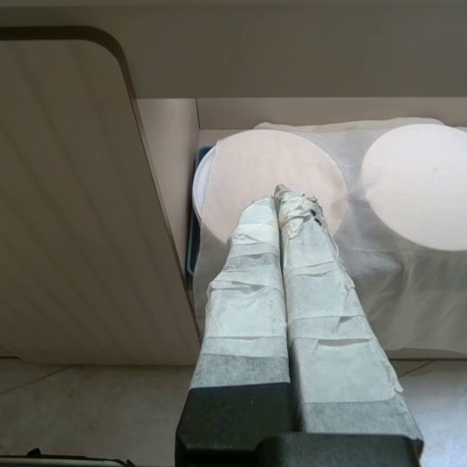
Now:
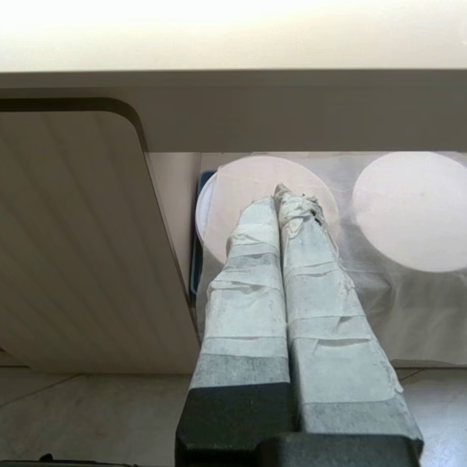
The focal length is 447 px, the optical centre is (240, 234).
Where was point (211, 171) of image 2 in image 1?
[209, 146]
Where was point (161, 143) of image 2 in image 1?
[150, 86]
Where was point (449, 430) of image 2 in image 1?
[460, 424]
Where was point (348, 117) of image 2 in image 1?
[366, 48]
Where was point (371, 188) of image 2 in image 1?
[381, 163]
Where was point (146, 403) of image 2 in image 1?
[142, 396]
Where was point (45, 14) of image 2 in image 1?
out of view
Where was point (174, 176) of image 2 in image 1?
[167, 139]
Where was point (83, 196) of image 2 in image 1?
[62, 152]
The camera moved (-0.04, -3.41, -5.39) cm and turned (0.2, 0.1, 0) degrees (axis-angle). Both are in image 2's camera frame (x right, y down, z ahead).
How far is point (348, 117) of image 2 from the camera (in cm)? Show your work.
Match in image 1: (366, 48)
Lens distortion: small
Without the rotation = (366, 48) rotated by (-0.2, -0.1, 0) degrees = (365, 50)
Disparity in y = 50 - 117 = -67 px
Pixels from centre = 50 - 234 = -184 px
Depth = (focal length × move down - pixels from centre × move ahead) / disparity = (447 × (-3.41) - (-184) × (-5.39)) / (-67) = (-1524.27 - 991.76) / (-67) = -2516.03 / (-67) = 37.6 cm
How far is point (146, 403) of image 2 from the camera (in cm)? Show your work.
Match in image 1: (142, 396)
Lens distortion: small
Without the rotation = (142, 396) rotated by (-0.2, -0.1, 0) degrees = (141, 398)
Disparity in x = 141 - 146 = -5 px, too small to triangulate
Depth by eye ≈ 106.8 cm
